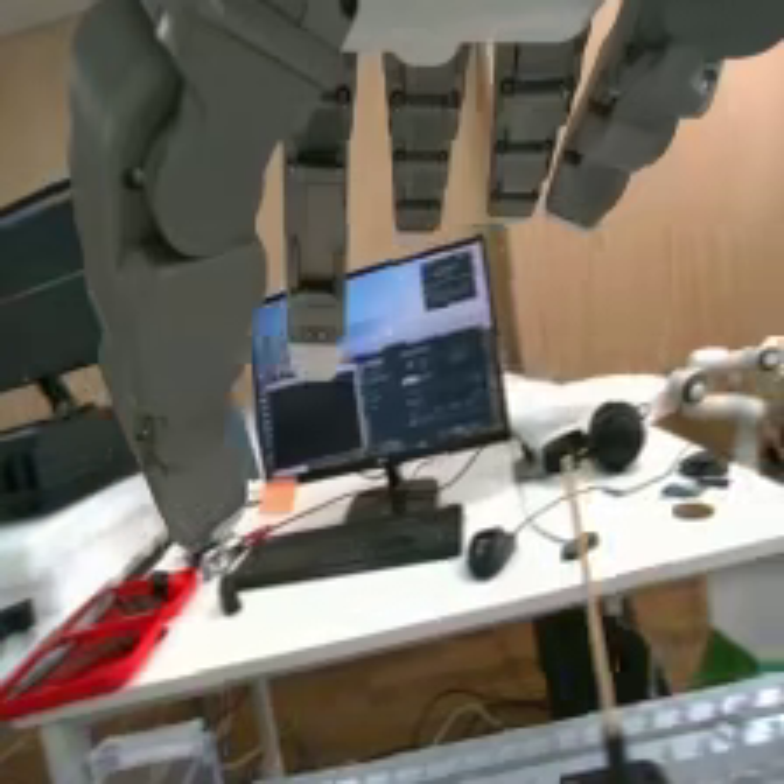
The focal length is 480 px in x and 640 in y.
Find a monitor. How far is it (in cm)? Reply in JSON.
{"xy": [421, 365], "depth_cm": 100.2}
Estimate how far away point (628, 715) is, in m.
0.36
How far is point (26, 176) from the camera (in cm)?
254.6
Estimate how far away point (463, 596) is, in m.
0.68
